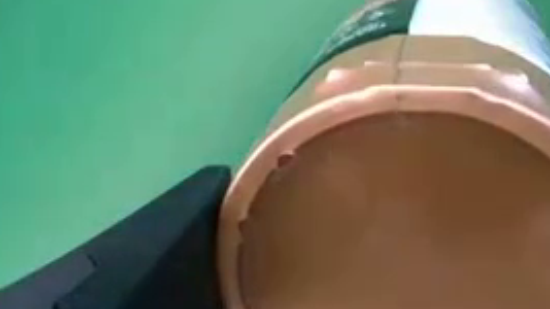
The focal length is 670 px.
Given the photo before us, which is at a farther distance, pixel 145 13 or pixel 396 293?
pixel 145 13

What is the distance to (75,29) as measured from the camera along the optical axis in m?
0.219

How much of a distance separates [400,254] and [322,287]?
12 millimetres

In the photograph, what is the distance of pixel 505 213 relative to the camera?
0.082 m

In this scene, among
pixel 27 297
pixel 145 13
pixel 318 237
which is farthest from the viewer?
pixel 145 13

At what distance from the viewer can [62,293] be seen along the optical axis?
6.9 centimetres

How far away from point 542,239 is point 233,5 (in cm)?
14.8

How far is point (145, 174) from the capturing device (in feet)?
0.736

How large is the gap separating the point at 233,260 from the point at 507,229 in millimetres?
36

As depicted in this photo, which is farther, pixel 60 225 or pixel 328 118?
pixel 60 225

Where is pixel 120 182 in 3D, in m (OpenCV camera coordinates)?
(-0.050, 0.008, 0.226)

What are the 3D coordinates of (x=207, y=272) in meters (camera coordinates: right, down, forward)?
(-0.009, 0.015, 0.091)

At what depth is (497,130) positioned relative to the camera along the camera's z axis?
0.079m

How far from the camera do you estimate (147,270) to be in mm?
74

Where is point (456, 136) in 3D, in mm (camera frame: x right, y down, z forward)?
(22, -2, 80)

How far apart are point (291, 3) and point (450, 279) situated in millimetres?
137

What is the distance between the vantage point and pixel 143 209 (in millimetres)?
91

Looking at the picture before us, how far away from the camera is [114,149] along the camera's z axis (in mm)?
224

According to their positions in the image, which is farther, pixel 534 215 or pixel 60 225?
pixel 60 225

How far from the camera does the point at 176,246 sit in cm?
8.1

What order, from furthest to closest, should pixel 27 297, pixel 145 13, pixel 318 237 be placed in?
pixel 145 13 > pixel 318 237 > pixel 27 297

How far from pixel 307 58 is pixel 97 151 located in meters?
0.076

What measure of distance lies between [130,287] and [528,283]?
0.049m
